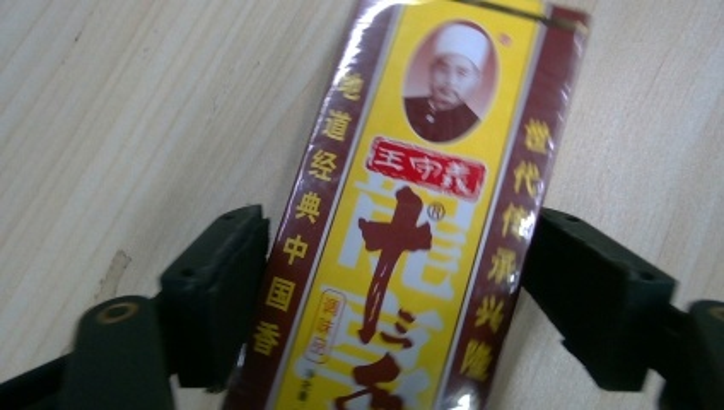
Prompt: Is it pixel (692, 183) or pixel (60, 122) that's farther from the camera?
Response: That's pixel (60, 122).

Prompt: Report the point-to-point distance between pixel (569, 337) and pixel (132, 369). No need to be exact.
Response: It's about 80 mm.

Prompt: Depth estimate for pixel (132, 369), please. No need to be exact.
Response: Estimated at 49 mm.

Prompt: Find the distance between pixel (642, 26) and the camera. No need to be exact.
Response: Somewhere near 116 mm.

